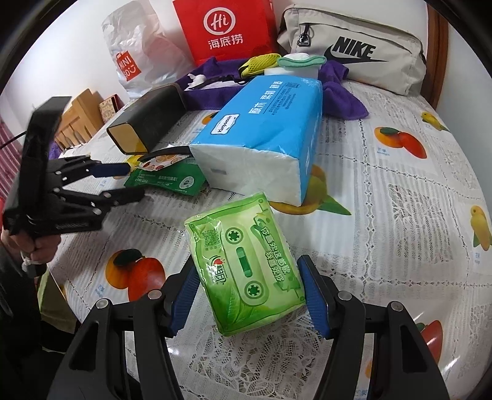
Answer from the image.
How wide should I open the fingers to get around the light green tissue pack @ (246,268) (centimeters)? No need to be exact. roughly 5 centimeters
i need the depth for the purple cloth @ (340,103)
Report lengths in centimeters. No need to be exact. roughly 20 centimeters
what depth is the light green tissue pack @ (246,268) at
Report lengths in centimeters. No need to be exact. roughly 10 centimeters
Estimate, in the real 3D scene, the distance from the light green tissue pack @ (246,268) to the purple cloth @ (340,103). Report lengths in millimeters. roughly 231 millimeters
